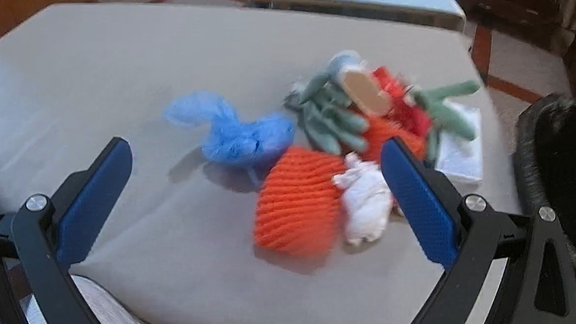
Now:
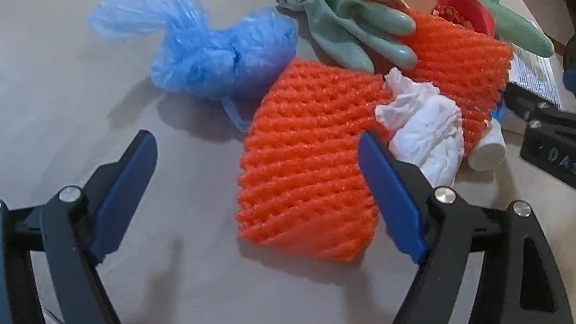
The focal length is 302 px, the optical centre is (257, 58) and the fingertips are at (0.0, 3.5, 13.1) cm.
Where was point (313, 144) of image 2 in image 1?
[298, 194]
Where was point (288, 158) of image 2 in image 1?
[284, 201]
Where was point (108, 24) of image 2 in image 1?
[175, 116]
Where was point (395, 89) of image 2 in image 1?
[348, 165]
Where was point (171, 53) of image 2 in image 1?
[216, 138]
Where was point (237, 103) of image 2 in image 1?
[256, 170]
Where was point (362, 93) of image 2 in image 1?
[328, 167]
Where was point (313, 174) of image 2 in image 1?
[296, 209]
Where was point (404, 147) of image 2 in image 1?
[349, 198]
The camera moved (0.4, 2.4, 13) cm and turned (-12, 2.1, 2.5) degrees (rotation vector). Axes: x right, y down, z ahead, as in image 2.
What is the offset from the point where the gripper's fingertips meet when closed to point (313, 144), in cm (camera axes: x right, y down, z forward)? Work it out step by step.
In image 1: (298, 194)
Lens distortion: too large to triangulate
Estimated depth ≈ 14.0 cm
Right of the camera ≈ 2.7 cm
Down from the camera ≈ 4.2 cm
Offset = (right, down, depth) - fingertips = (2.7, 4.2, 14.0) - (0.0, 3.5, 13.1) = (2.7, 0.7, 0.9) cm
Would the fingertips close on that exact spot? maybe
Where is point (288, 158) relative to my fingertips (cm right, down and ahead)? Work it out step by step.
In image 1: (284, 201)
Lens distortion: too large to triangulate
Estimated depth ≈ 13.7 cm
Right of the camera ≈ 1.5 cm
Down from the camera ≈ 4.7 cm
Offset = (right, down, depth) - fingertips = (1.5, 4.7, 13.7) - (0.0, 3.5, 13.1) = (1.5, 1.2, 0.6) cm
Would the fingertips close on that exact spot? maybe
